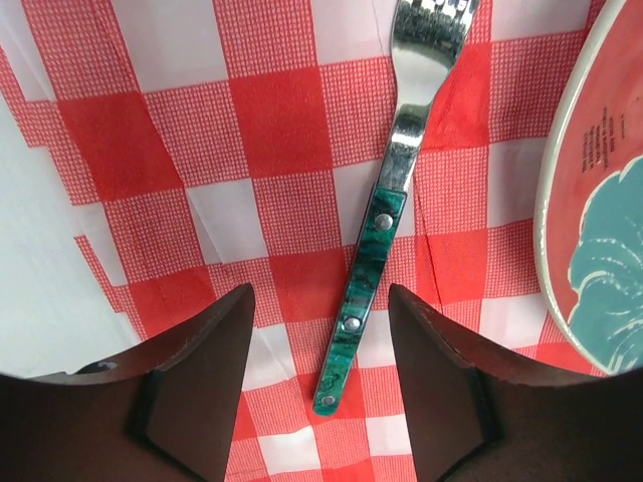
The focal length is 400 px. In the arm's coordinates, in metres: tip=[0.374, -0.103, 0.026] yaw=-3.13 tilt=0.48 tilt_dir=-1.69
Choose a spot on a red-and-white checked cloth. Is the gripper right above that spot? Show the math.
Red-and-white checked cloth: at (213, 133)
Spot straight below the gripper: (318, 281)
Offset right in the image ≈ -0.035 m
Offset up in the image ≈ 0.058 m
Image right, in the arm's axes = (cos(yaw), sin(yaw)) = (cos(-3.13), sin(-3.13)) = (-1.000, -0.012)
Image up, in the arm's axes = (-sin(yaw), cos(yaw)) = (0.012, -1.000)
Move = offset right · image right + offset up · image up = -0.035 · (-1.000, -0.012) + 0.058 · (0.012, -1.000) = (0.036, -0.058) m
Target = tip + move = (0.374, -0.103) + (0.036, -0.058) = (0.410, -0.161) m
Length of the move = √(0.036² + (-0.058)²) = 0.068 m
Lined up (within 0.02 m)? 0.068 ≥ 0.02, so no
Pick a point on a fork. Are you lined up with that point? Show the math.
Fork: at (432, 29)
Spot straight below the gripper: (318, 281)
Offset right in the image ≈ 0.034 m
Offset up in the image ≈ 0.089 m
Image right, in the arm's axes = (cos(yaw), sin(yaw)) = (cos(-3.13), sin(-3.13)) = (-1.000, -0.012)
Image up, in the arm's axes = (-sin(yaw), cos(yaw)) = (0.012, -1.000)
Move = offset right · image right + offset up · image up = 0.034 · (-1.000, -0.012) + 0.089 · (0.012, -1.000) = (-0.033, -0.089) m
Target = tip + move = (0.374, -0.103) + (-0.033, -0.089) = (0.341, -0.192) m
Length of the move = √((-0.033)² + (-0.089)²) = 0.095 m
Lined up (within 0.02 m)? 0.095 ≥ 0.02, so no
